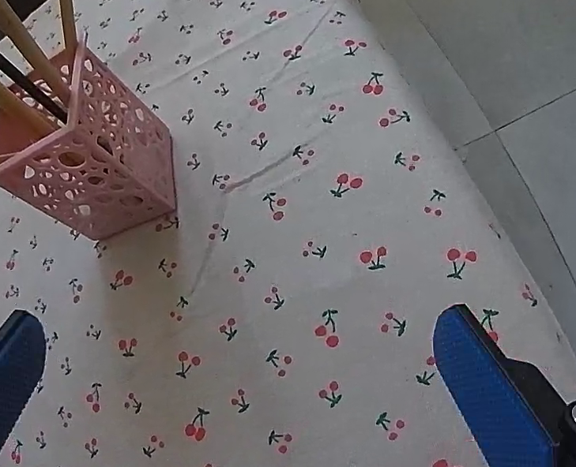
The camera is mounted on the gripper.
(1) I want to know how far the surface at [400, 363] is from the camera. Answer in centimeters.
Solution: Estimated at 21.8 cm.
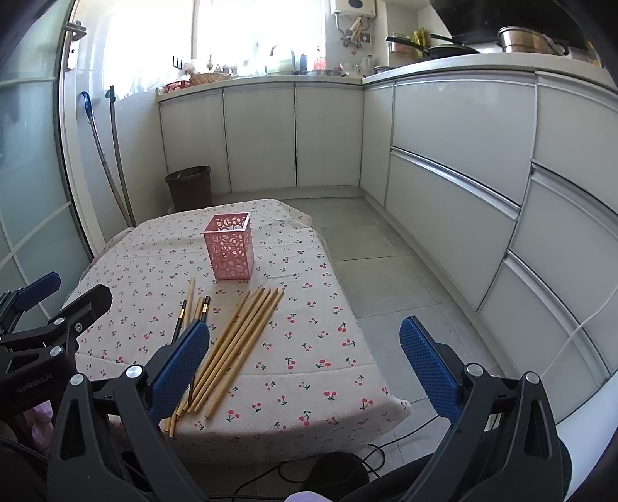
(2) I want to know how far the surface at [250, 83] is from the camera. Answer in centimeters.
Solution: Estimated at 104.1 cm.
